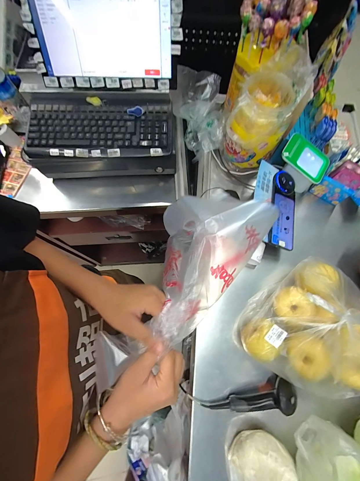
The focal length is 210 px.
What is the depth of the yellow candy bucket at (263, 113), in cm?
54.9
